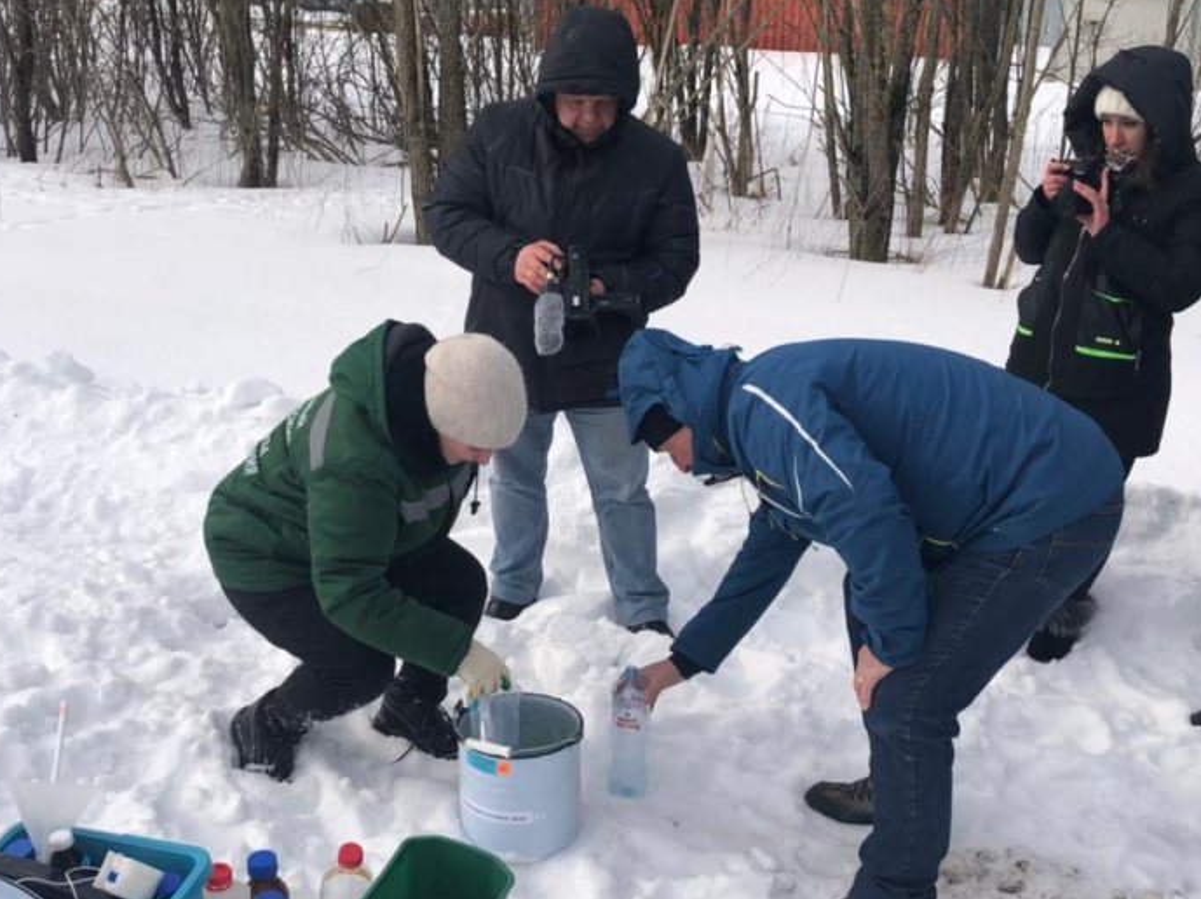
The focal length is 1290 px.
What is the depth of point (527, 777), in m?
2.895
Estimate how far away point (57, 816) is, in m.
2.416
